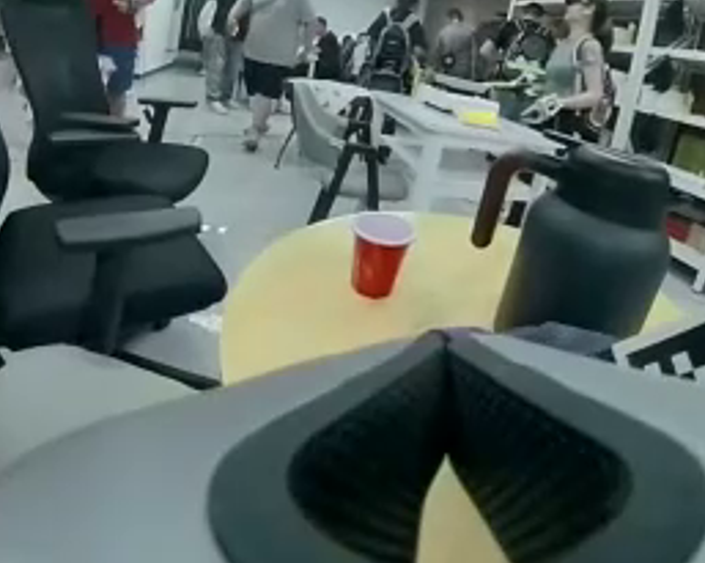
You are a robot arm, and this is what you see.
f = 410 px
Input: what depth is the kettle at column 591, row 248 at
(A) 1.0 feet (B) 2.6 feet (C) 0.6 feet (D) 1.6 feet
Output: A
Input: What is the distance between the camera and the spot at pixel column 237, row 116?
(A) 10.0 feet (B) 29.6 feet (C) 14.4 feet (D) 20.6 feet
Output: C
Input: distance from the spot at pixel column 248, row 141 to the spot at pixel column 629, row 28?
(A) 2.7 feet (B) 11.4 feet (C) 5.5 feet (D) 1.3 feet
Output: B
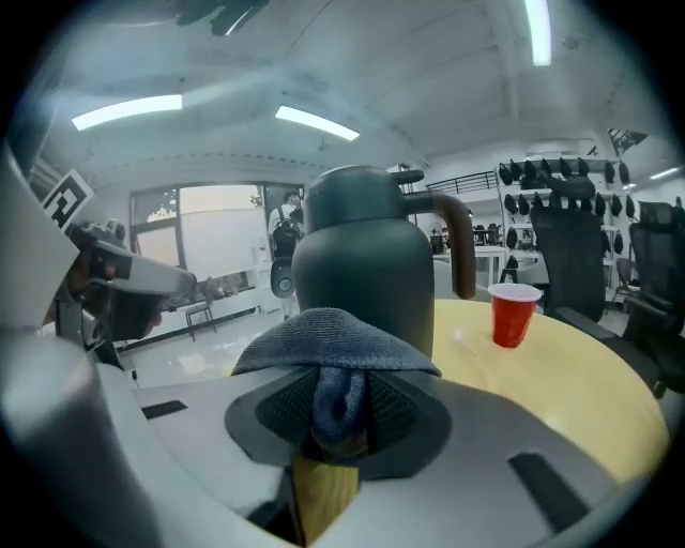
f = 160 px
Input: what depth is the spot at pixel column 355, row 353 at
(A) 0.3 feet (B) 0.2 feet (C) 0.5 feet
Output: A
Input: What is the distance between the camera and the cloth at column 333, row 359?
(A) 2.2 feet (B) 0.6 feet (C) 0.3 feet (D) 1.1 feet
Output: C
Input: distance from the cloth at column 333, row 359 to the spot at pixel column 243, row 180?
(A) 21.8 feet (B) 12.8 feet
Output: B
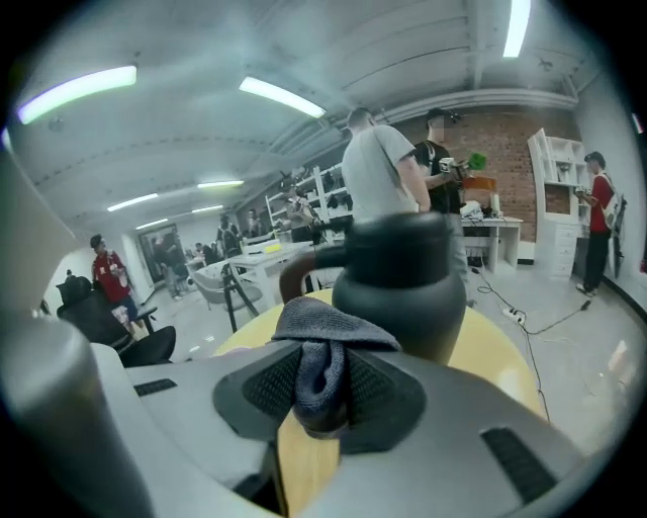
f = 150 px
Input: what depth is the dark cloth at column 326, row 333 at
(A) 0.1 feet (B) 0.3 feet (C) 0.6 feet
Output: B
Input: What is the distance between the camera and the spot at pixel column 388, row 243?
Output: 0.3 feet
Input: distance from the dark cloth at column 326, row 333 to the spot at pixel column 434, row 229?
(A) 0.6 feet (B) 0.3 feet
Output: B
